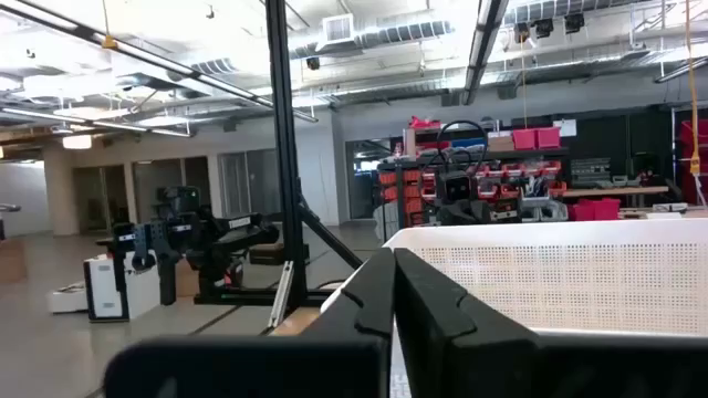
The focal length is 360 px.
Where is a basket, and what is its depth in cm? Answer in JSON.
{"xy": [595, 275], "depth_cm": 38.5}
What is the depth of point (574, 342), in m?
0.035
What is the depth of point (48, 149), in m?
5.055
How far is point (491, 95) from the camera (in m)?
4.735
